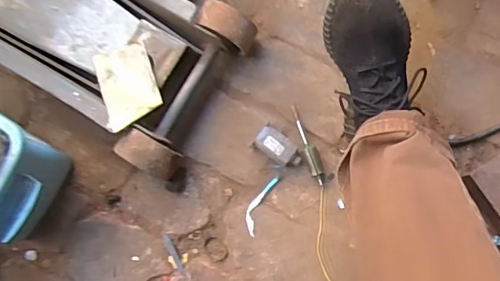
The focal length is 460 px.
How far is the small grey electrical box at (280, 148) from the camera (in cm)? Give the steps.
Edges: (259, 132), (298, 164)
Physical span ≈ 7.5 cm
Span in the image = √((298 − 259)² + (164 − 132)²) = 50 px
Distance = focal length × physical span ÷ span in the image = 460 × 7.5 ÷ 50 = 69.0 cm
